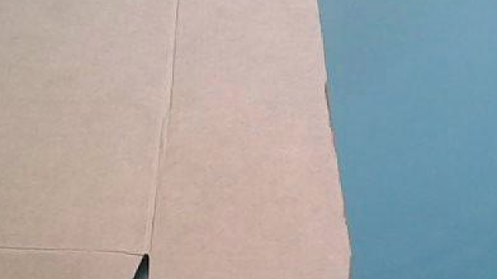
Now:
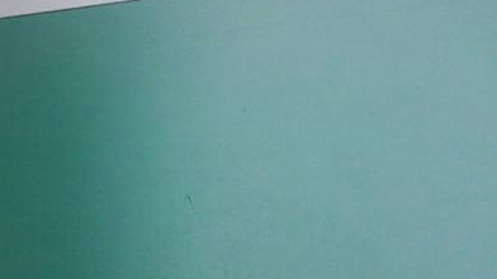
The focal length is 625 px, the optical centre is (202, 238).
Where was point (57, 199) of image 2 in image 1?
out of view
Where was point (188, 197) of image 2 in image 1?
out of view
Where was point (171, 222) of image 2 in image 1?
out of view
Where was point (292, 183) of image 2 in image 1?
out of view
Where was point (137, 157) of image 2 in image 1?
out of view
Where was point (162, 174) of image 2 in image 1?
out of view
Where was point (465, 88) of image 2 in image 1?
out of view
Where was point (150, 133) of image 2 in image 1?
out of view
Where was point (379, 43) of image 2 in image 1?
out of view
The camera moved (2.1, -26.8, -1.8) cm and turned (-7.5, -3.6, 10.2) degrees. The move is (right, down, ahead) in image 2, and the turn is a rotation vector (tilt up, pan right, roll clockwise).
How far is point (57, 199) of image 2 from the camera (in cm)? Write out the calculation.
Same point in image 1: out of view, so can't triangulate
Estimated depth ~ 47.7 cm
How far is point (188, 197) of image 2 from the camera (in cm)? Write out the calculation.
Same point in image 1: out of view, so can't triangulate
Estimated depth ~ 46.1 cm
